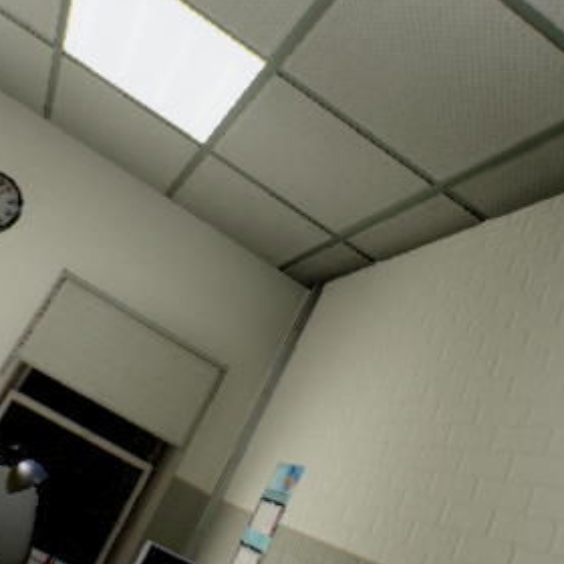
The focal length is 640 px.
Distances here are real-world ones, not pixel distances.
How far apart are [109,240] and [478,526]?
10.4ft

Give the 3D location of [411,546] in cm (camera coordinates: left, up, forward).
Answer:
(-46, -97, 241)

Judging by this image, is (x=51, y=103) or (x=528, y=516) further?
(x=51, y=103)

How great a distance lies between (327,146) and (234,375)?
2047 millimetres

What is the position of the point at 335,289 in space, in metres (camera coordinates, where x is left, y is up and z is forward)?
(-0.35, -0.05, 4.55)

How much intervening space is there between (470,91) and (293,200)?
1522 millimetres

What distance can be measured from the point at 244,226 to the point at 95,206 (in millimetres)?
1071

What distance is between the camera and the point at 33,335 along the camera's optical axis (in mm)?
4107

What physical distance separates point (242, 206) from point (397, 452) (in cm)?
206

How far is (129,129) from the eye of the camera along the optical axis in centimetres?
402

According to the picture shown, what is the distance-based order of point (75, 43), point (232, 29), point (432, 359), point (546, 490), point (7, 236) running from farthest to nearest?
point (7, 236) → point (75, 43) → point (432, 359) → point (232, 29) → point (546, 490)

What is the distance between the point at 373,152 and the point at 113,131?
1.86 metres

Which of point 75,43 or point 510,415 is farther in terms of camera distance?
point 75,43

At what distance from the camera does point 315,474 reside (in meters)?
3.32

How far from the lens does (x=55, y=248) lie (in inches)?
170

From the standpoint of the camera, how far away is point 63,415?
14.1ft

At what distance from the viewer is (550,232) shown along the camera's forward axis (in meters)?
2.78

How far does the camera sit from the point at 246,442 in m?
4.31

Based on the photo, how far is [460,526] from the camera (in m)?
2.27

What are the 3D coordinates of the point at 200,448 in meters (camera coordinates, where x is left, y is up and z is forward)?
(0.59, -1.17, 4.49)

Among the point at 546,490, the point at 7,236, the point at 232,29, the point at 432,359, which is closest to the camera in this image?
the point at 546,490

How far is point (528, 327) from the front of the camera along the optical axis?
2555mm

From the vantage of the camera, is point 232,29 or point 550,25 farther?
point 232,29
